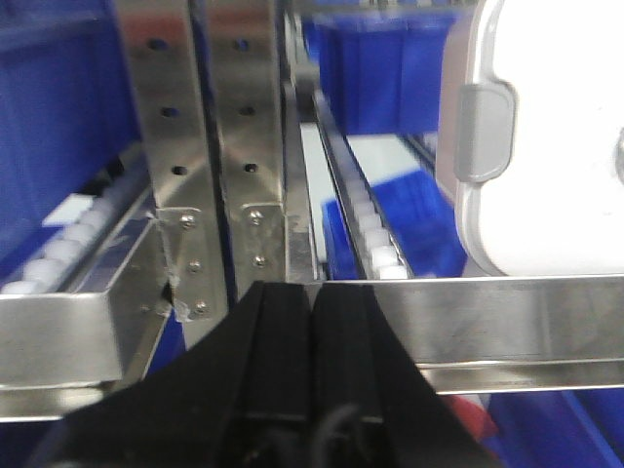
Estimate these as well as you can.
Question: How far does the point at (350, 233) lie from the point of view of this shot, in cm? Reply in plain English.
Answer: From the lens, the point at (350, 233) is about 46.5 cm away.

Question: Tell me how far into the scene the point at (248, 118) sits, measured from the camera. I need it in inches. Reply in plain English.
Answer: Measured from the camera, the point at (248, 118) is 14.7 in away.

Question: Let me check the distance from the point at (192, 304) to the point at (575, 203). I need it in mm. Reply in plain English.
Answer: The real-world distance between the point at (192, 304) and the point at (575, 203) is approximately 333 mm.

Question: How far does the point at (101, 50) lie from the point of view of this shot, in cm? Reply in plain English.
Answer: Relative to the camera, the point at (101, 50) sits at a depth of 57.5 cm.

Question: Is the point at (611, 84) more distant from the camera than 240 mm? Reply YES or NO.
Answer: YES

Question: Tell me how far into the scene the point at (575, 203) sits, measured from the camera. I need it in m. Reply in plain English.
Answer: The camera sees the point at (575, 203) at a depth of 0.331 m.

